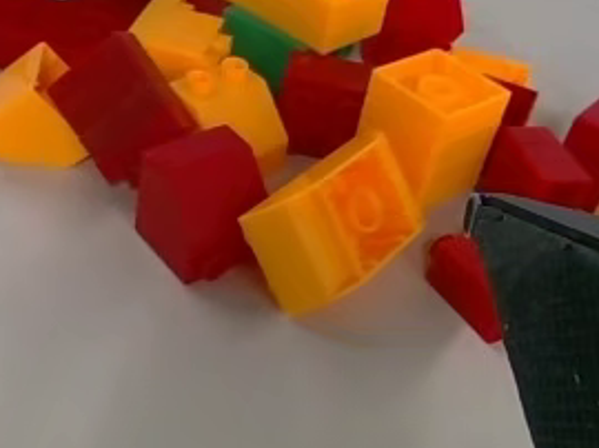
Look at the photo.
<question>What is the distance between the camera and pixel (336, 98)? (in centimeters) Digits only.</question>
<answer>28.0</answer>
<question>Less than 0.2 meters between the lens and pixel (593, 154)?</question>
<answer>no</answer>
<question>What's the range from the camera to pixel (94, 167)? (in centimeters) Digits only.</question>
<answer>27.5</answer>
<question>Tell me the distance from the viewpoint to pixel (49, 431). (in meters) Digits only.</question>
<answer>0.207</answer>
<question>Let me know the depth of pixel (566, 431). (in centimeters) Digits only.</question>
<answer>8.9</answer>
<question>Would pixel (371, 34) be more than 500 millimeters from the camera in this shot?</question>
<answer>no</answer>
